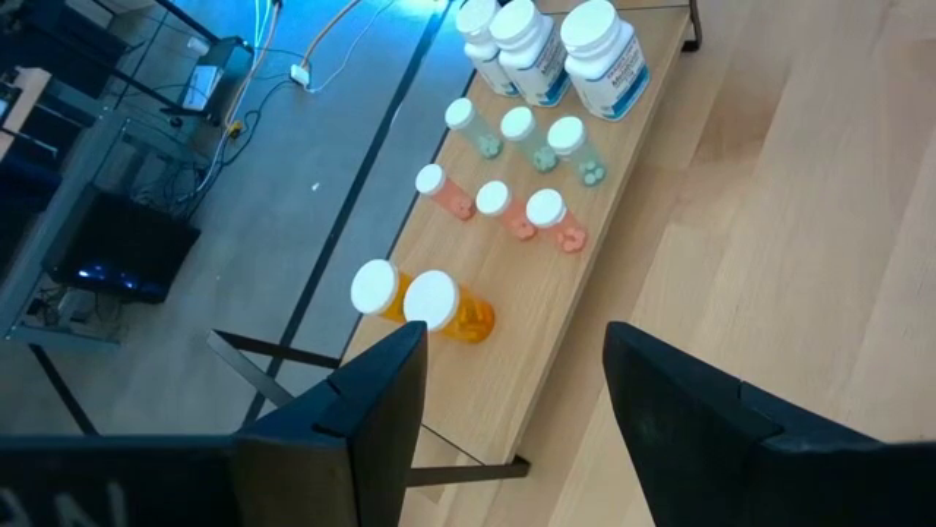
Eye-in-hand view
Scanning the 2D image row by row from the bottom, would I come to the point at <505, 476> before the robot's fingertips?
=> yes
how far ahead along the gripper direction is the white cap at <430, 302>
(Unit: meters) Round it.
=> about 0.21 meters
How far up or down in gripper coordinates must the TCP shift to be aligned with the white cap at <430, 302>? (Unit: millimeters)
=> down: 83 millimeters
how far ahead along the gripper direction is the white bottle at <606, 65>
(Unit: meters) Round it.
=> about 0.27 meters
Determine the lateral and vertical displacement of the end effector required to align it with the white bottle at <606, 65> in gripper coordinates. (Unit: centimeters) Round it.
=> right: 9 centimeters, up: 8 centimeters
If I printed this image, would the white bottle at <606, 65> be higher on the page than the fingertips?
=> yes
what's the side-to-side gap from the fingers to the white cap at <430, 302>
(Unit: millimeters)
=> left: 41 millimeters
